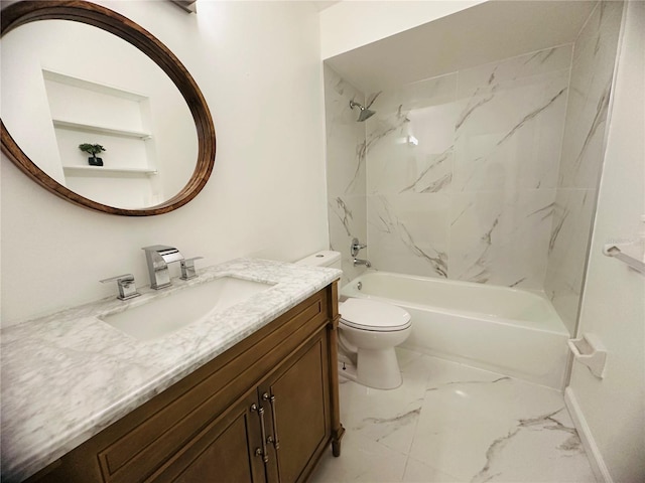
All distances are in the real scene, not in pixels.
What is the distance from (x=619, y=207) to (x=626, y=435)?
0.84 meters

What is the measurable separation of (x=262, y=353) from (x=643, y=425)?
1.22 meters

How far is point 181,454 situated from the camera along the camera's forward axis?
53cm

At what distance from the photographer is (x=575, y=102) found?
5.39ft

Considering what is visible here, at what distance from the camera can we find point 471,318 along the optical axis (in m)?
1.67

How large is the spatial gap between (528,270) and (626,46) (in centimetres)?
144

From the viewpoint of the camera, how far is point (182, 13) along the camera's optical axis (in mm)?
1010

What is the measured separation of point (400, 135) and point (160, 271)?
220 centimetres

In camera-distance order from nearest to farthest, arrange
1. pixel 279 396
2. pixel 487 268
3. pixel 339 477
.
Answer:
pixel 279 396
pixel 339 477
pixel 487 268

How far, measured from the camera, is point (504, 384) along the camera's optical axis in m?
1.57

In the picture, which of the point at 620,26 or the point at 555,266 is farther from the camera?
the point at 555,266

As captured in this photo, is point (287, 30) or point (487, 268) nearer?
point (287, 30)

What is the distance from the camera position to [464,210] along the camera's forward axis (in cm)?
219

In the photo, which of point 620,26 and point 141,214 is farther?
point 620,26

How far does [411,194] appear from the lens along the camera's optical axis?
239 centimetres

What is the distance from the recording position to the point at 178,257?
90 centimetres

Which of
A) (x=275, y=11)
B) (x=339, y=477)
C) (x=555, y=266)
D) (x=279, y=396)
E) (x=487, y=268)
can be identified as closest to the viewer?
(x=279, y=396)

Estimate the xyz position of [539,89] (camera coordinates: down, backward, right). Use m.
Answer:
(-1.08, -1.84, 1.54)

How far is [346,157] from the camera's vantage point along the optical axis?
2.20 metres

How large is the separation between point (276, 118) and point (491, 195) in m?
1.75

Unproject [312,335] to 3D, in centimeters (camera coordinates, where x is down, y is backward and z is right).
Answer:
(34, -94, -3)

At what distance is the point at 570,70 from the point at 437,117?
83cm

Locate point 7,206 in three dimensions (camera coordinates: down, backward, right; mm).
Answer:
(-86, -647, -782)
